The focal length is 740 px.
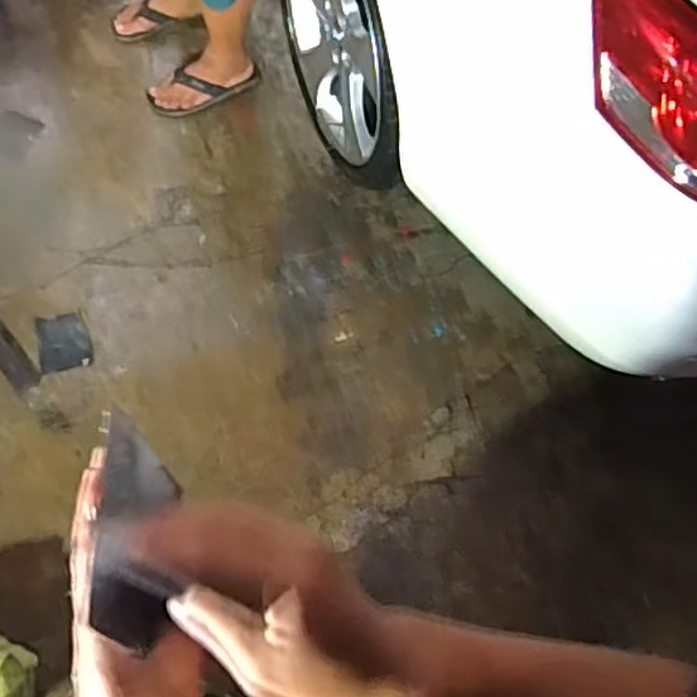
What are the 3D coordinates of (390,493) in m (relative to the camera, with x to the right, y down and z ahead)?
(0.092, 0.315, 1.609)

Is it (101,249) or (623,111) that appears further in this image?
(101,249)

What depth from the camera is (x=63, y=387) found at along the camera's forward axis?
166.0 cm

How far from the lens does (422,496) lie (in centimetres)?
160.5

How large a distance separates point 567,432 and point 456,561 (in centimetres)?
41.2

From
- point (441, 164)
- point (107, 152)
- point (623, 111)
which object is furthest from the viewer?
point (107, 152)

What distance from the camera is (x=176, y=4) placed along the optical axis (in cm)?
212.7

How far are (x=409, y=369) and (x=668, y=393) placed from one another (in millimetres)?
586

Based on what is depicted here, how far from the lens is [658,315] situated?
1.129m

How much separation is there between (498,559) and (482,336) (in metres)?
0.516

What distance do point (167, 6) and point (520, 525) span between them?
5.580 feet

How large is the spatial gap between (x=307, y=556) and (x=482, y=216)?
1.116m

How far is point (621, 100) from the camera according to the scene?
37.27 inches

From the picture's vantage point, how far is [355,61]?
159.5cm

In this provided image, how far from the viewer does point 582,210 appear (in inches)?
48.02

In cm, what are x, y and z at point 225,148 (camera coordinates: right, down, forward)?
(-32.4, -52.7, 196.8)

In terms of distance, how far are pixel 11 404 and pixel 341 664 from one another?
147.1cm

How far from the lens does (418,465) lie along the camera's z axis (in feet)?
5.362

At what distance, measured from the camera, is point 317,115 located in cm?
193.3

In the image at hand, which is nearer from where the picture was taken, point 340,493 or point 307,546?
point 307,546

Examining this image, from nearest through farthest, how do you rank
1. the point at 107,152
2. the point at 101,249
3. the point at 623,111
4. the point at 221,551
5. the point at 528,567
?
the point at 221,551 → the point at 623,111 → the point at 528,567 → the point at 101,249 → the point at 107,152

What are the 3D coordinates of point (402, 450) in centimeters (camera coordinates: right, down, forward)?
(11.9, 22.6, 164.1)

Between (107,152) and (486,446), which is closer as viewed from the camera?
(486,446)
